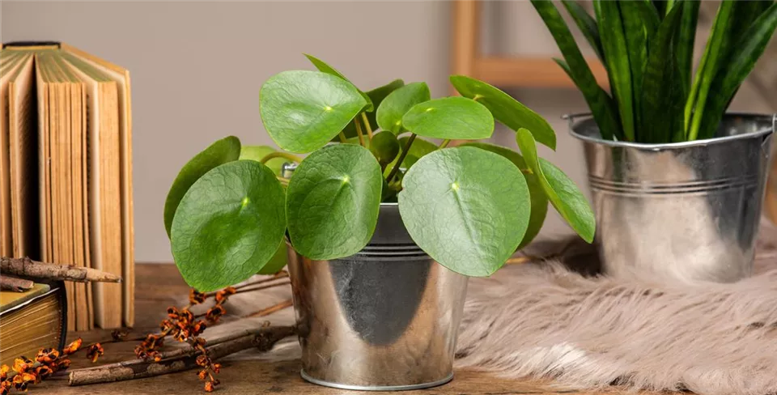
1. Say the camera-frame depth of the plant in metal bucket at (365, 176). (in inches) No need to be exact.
31 inches
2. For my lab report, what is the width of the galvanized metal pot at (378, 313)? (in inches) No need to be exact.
5 inches
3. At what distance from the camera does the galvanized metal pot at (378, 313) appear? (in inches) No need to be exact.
33 inches
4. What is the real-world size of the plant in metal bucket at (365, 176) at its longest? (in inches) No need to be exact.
10 inches
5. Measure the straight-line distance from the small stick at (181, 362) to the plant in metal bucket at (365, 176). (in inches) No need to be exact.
8 inches
